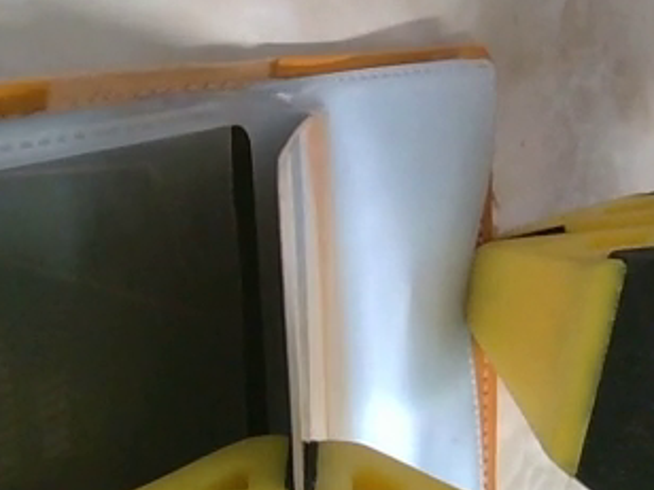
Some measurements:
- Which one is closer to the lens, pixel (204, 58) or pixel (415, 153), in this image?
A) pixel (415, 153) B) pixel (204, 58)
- B
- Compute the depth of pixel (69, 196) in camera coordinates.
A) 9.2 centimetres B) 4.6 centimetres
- A
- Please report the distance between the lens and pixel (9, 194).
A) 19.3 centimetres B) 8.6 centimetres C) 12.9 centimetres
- B
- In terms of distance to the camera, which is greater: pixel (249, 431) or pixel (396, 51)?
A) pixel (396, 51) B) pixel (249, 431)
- A
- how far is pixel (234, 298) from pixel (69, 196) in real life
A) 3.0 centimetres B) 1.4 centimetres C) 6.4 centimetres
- A
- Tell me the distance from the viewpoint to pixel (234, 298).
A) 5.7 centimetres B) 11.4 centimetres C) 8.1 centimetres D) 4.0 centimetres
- B
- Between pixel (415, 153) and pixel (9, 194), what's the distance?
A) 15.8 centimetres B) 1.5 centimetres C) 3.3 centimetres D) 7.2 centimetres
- D
